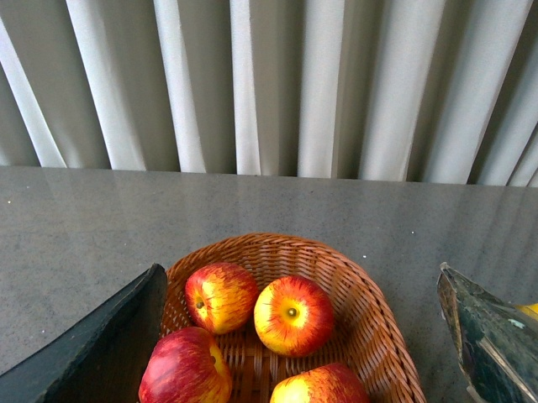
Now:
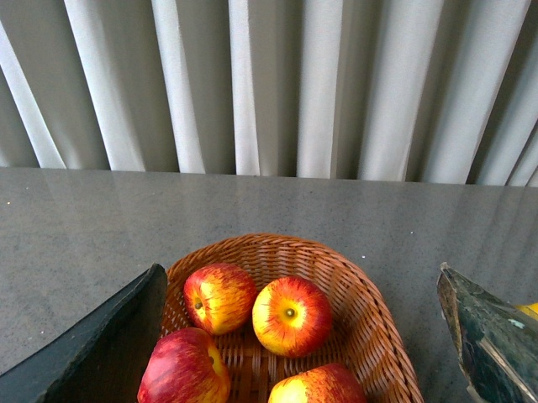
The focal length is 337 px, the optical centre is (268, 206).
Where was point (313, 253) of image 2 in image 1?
[314, 253]
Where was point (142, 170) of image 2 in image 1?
[143, 169]
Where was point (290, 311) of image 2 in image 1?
[292, 311]
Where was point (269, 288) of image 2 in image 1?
[271, 287]
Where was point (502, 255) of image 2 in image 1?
[503, 255]
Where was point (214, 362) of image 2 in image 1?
[216, 361]
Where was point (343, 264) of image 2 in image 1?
[344, 263]
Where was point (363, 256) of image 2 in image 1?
[364, 256]
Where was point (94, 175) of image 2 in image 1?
[95, 174]
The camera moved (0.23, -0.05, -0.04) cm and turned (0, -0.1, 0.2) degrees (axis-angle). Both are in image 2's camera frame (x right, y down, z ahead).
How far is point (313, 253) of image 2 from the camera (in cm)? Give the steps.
Same point in image 1: (314, 253)
Lens distortion: small
Without the rotation = (314, 253) rotated by (0, 0.1, -0.2) degrees = (315, 253)
Parallax in x = 315 - 313 = 2 px, too small to triangulate
Estimated depth ≈ 38.0 cm
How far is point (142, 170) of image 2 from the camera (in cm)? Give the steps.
Same point in image 1: (143, 169)
Lens distortion: small
Without the rotation = (143, 169) rotated by (0, 0.1, -0.2) degrees = (144, 169)
Parallax in x = 144 - 142 = 2 px, too small to triangulate
Estimated depth ≈ 72.0 cm
